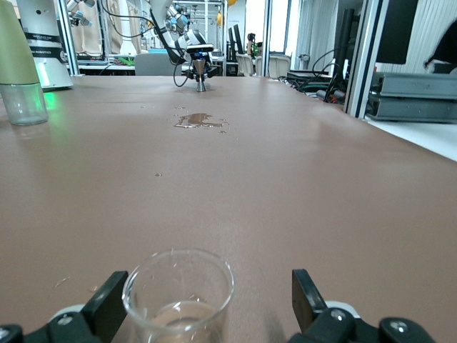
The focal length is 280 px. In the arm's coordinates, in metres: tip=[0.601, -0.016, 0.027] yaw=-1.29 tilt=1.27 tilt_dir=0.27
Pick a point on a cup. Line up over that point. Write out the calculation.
Cup: pixel (178, 293)
Spot straight below the gripper: (211, 307)
Gap right in the picture: about -0.021 m
Gap up in the picture: about 0.005 m
Picture right, in the arm's axes = (cos(yaw), sin(yaw)) = (cos(-1.29), sin(-1.29)) = (0.277, -0.961)
Picture up, in the arm's axes = (-sin(yaw), cos(yaw)) = (0.961, 0.277)
Move = gap right * picture right + gap up * picture up = -0.021 * (0.277, -0.961) + 0.005 * (0.961, 0.277) = (-0.001, 0.022) m
New position = tip + move = (0.601, -0.016) + (-0.001, 0.022) = (0.600, 0.006) m
Distance to move = sqrt((-0.001)^2 + 0.022^2) = 0.022 m
Already lined up (within 0.02 m)? 0.022 >= 0.02, so no
